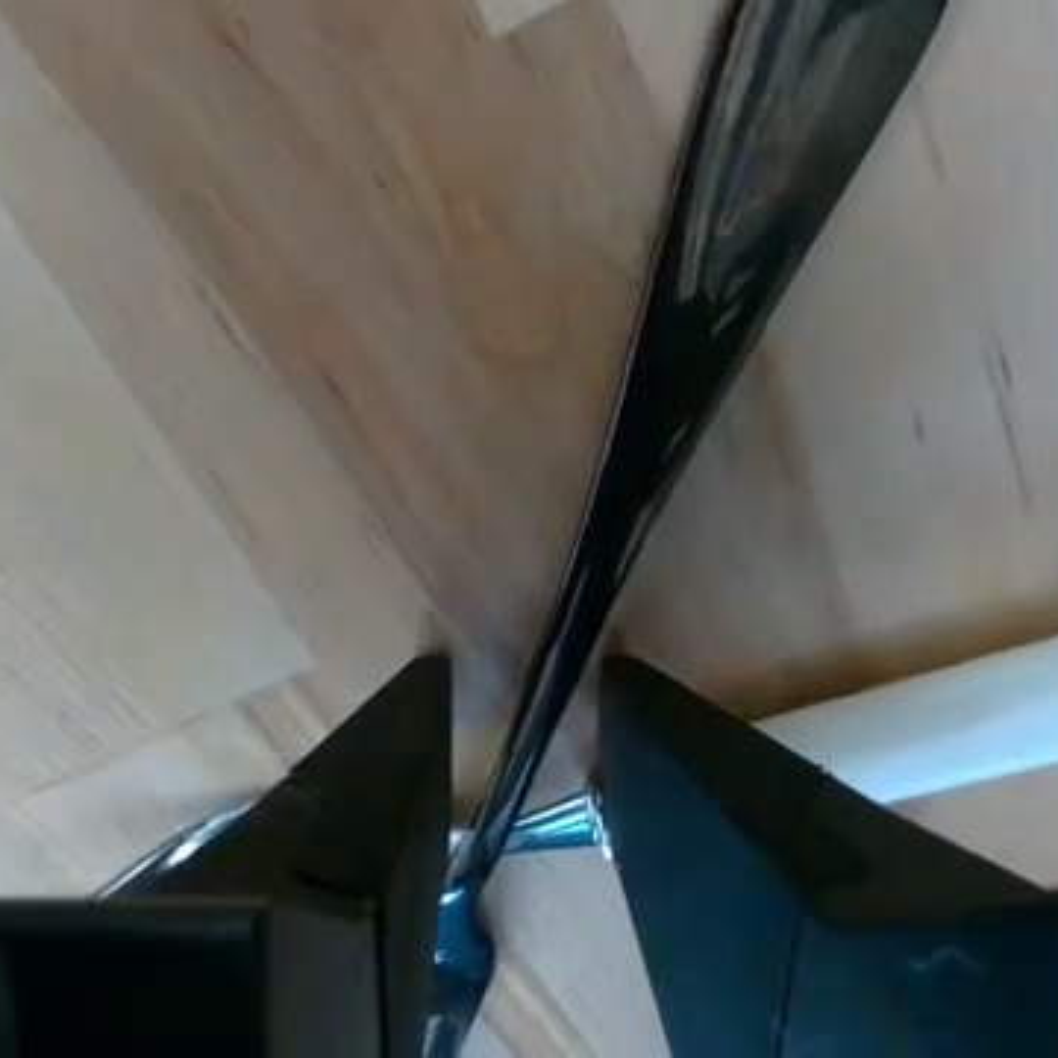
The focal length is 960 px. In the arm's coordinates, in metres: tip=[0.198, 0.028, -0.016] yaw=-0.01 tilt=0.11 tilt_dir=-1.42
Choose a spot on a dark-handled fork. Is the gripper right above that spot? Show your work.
Dark-handled fork: pixel (812, 60)
Where the gripper would land: (532, 702)
Gap right in the image: about 0.018 m
Gap up in the image: about 0.066 m
Image right, in the arm's axes = (cos(yaw), sin(yaw)) = (cos(-0.01), sin(-0.01)) = (1.000, -0.010)
Image up, in the arm's axes = (-sin(yaw), cos(yaw)) = (0.010, 1.000)
Move = gap right * image right + gap up * image up = 0.018 * (1.000, -0.010) + 0.066 * (0.010, 1.000) = (0.019, 0.066) m
Goal = tip + move = (0.198, 0.028) + (0.019, 0.066) = (0.217, 0.094) m
Distance to move = sqrt(0.019^2 + 0.066^2) = 0.069 m
Lined up (within 0.02 m)? 0.069 >= 0.02, so no
